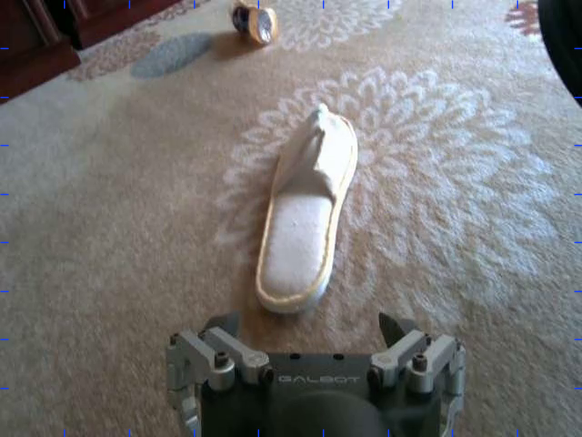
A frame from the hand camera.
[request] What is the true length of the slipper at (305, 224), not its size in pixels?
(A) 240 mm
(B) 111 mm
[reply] (A)
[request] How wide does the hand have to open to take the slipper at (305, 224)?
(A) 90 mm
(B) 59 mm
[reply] (A)
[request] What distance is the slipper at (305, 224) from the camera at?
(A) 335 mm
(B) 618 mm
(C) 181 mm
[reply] (A)
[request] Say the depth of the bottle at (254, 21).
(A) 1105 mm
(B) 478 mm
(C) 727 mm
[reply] (C)
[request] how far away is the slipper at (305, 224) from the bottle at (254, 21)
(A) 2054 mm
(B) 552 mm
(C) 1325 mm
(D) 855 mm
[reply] (B)
